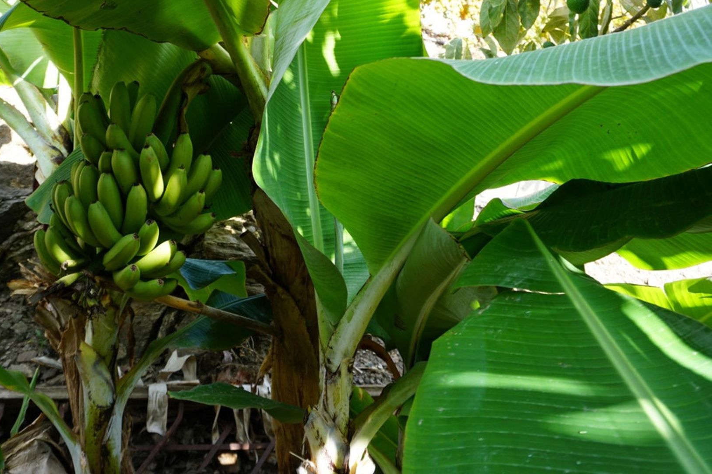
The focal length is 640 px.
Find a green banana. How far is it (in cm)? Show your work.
Location: (111, 198)
Edge pixels: (102, 172), (120, 228)
Size in pixels = √((120 − 102)² + (228 − 172)²) = 59 px
True size ≈ 14.1 cm
Distance from the camera = focal length × true size / size in pixels = 640 × 14.1 / 59 = 152.9 cm
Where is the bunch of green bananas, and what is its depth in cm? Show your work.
Location: (126, 198)
Edge pixels: (113, 280), (145, 95)
Size in pixels = √((145 − 113)² + (280 − 95)²) = 188 px
True size ≈ 46.3 cm
Distance from the camera = focal length × true size / size in pixels = 640 × 46.3 / 188 = 157.6 cm
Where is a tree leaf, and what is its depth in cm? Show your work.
Location: (240, 401)
Edge pixels: (169, 392), (304, 414)
Size in pixels = √((304 − 169)² + (414 − 392)²) = 137 px
True size ≈ 35.8 cm
Distance from the camera = focal length × true size / size in pixels = 640 × 35.8 / 137 = 167.2 cm
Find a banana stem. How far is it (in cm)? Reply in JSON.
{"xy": [226, 29], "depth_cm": 156.6}
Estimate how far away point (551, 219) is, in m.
1.45
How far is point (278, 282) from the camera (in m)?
1.74
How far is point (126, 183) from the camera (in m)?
1.54
